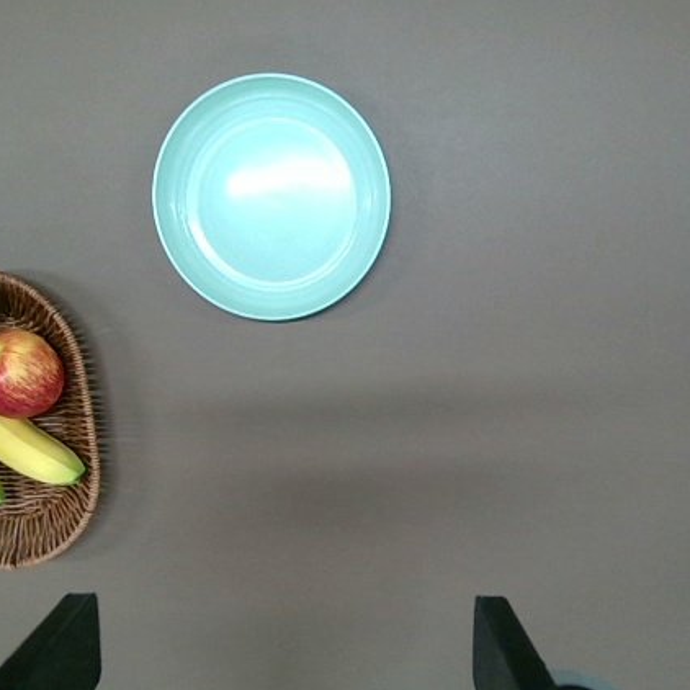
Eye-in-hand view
Q1. Is the brown wicker basket near (38, 519) less or more of a hazard to an arm working on the right side of the view than to one on the left?
a: more
b: less
A1. b

Q2. If someone assumed the red-yellow apple near (13, 375) was exactly as large as the pale mint plate near (270, 175), would they overestimate or underestimate the size of the red-yellow apple near (13, 375)?
a: overestimate
b: underestimate
A2. a

Q3. Pushing the red-yellow apple near (13, 375) leftward: does that bring it nearer the image centre?
a: yes
b: no
A3. b

Q4. Is the pale mint plate near (270, 175) less likely than the red-yellow apple near (13, 375) to fit entirely within the robot hand?
a: no
b: yes
A4. b

